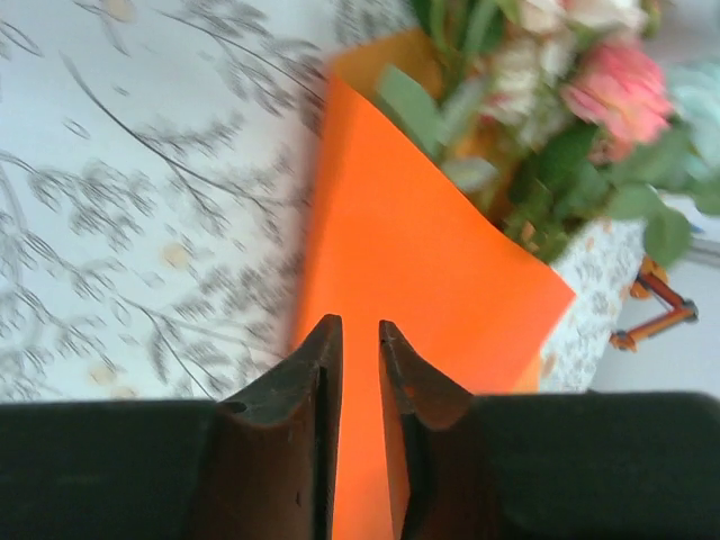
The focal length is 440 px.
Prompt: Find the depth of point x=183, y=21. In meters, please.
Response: 0.156 meters

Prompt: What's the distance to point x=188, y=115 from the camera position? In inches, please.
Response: 6.6 inches

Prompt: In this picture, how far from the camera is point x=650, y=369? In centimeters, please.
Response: 77.1 centimeters

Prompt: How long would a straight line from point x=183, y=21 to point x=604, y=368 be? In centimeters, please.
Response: 88.7 centimeters

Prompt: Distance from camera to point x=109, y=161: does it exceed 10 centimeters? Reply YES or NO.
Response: YES

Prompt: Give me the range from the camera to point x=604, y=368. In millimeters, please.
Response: 816 millimeters

